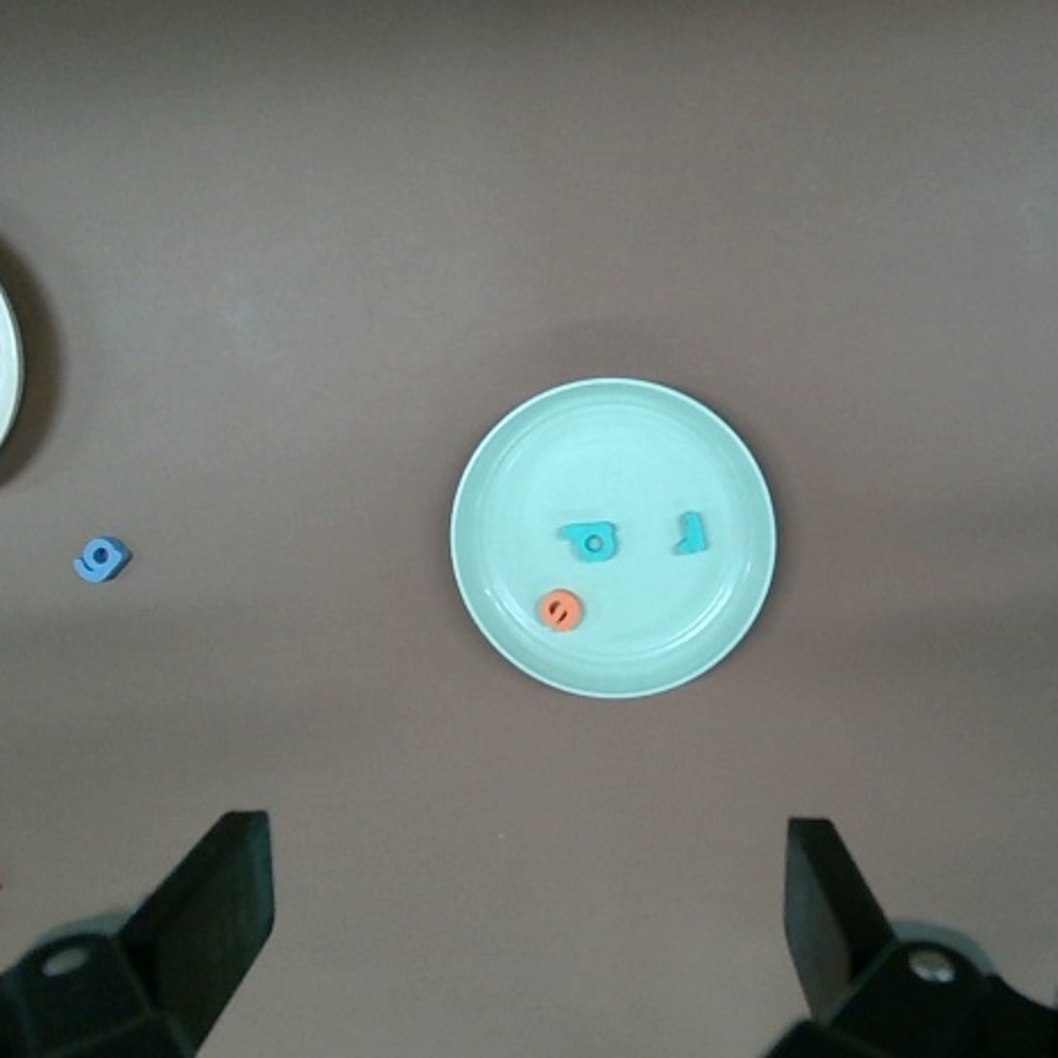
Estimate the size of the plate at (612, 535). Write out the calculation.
Actual size ≈ 19.8 cm
Opposite edges: (451, 538), (773, 538)
Size in the image = 773 - 451 = 322 px
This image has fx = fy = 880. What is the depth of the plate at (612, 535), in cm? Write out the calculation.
Distance = focal length · actual size / size in the image = 880 · 19.8 / 322 = 54.1 cm
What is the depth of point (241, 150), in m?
0.539
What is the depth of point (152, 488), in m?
0.579
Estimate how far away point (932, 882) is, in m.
0.583
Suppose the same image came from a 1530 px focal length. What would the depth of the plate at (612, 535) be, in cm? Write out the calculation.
Distance = focal length · actual size / size in the image = 1530 · 19.8 / 322 = 94.1 cm
